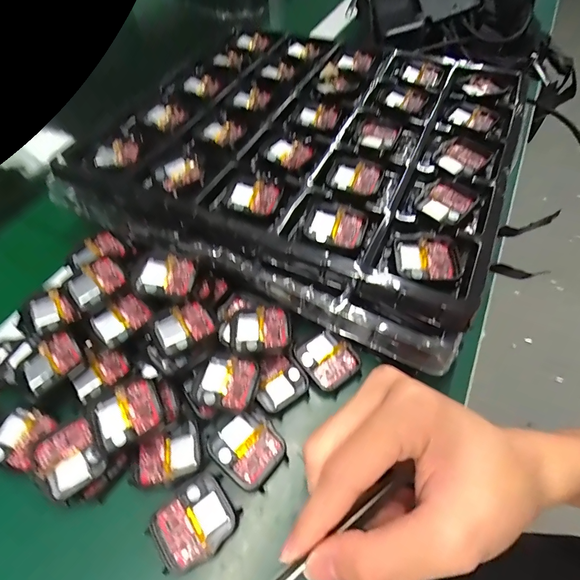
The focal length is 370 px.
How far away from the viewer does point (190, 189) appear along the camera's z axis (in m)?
0.280

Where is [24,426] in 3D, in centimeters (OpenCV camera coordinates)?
(-17.4, 8.9, 23.9)

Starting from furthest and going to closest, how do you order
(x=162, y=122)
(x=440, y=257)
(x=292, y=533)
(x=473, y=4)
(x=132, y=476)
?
1. (x=473, y=4)
2. (x=162, y=122)
3. (x=440, y=257)
4. (x=132, y=476)
5. (x=292, y=533)

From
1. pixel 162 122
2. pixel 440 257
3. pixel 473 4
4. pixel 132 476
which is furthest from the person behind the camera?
pixel 473 4

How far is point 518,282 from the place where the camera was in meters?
1.097

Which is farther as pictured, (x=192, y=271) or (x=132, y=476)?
(x=192, y=271)

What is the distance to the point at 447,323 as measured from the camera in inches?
8.76

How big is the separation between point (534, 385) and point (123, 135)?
1246 millimetres

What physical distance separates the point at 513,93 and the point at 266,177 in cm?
28.4

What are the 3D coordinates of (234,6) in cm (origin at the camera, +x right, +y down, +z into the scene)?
(-17.9, -91.6, 118.3)

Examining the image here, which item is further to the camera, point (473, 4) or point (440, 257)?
point (473, 4)

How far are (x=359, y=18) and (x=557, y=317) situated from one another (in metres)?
1.122

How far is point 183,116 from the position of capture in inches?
13.44

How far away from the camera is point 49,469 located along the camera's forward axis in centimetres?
21.6

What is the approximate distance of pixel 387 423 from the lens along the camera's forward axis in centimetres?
16.9

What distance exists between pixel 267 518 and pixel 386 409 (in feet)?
0.353

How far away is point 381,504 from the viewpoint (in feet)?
0.619

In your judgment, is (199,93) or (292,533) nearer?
(292,533)

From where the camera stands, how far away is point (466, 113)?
0.340 metres

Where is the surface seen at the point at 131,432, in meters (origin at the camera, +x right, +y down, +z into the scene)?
(-0.095, 0.086, 0.221)

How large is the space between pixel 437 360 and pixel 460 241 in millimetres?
83

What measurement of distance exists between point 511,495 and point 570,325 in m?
1.202

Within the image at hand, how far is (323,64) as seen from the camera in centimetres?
38.2
